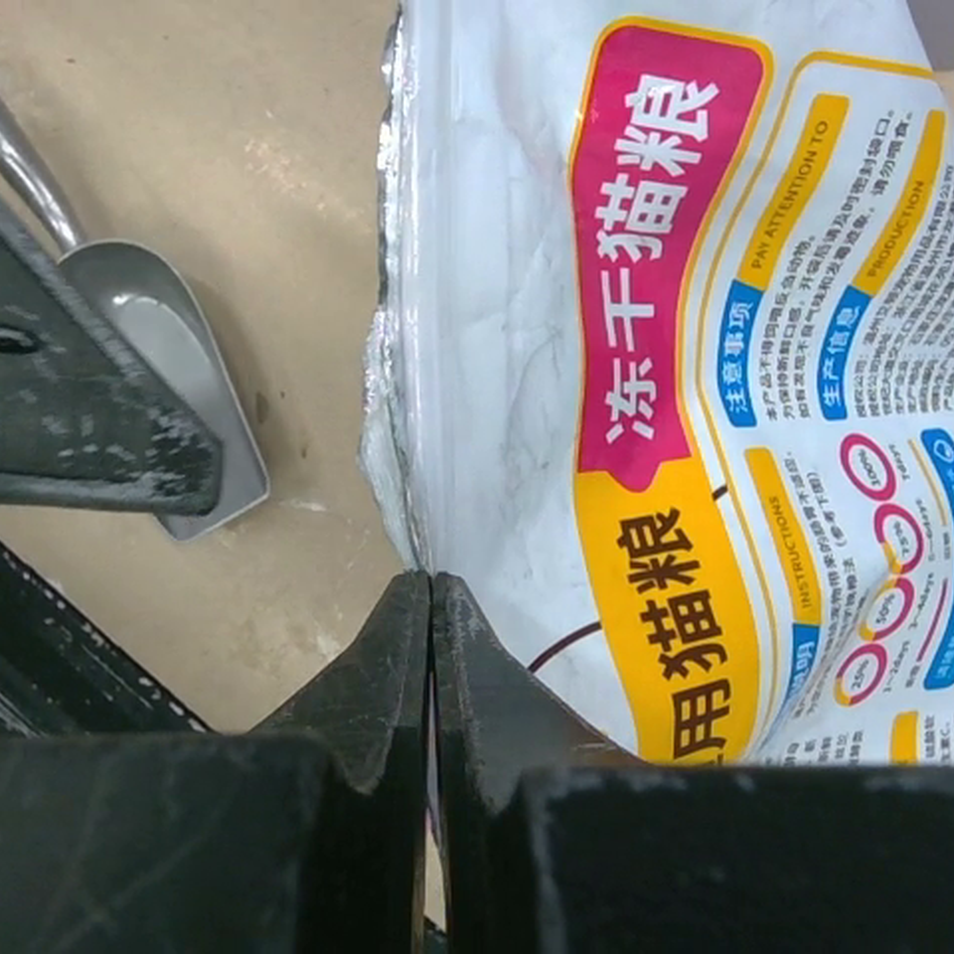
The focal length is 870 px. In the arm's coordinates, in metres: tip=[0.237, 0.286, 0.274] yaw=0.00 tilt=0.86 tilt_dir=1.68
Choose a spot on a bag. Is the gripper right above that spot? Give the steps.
Bag: pixel (700, 376)
Spot straight below the gripper: (505, 564)
Offset right in the image ≈ 0.051 m
Offset up in the image ≈ 0.050 m
Image right, in the arm's axes = (cos(yaw), sin(yaw)) = (cos(0.00), sin(0.00)) = (1.000, 0.000)
Image up, in the arm's axes = (-sin(yaw), cos(yaw)) = (0.000, 1.000)
Move = offset right × image right + offset up × image up = 0.051 × (1.000, 0.000) + 0.050 × (0.000, 1.000) = (0.051, 0.050) m
Goal = tip + move = (0.237, 0.286) + (0.051, 0.050) = (0.288, 0.336) m
Distance to move = √(0.051² + 0.050²) = 0.071 m
Lined up (within 0.02 m)? 0.071 ≥ 0.02, so no
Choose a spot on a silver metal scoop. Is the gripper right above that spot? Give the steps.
Silver metal scoop: pixel (122, 277)
Spot straight below the gripper: (505, 564)
Offset right in the image ≈ -0.179 m
Offset up in the image ≈ 0.136 m
Image right, in the arm's axes = (cos(yaw), sin(yaw)) = (cos(0.00), sin(0.00)) = (1.000, 0.000)
Image up, in the arm's axes = (-sin(yaw), cos(yaw)) = (0.000, 1.000)
Move = offset right × image right + offset up × image up = -0.179 × (1.000, 0.000) + 0.136 × (0.000, 1.000) = (-0.179, 0.136) m
Goal = tip + move = (0.237, 0.286) + (-0.179, 0.136) = (0.058, 0.422) m
Distance to move = √((-0.179)² + 0.136²) = 0.225 m
Lined up (within 0.02 m)? 0.225 ≥ 0.02, so no
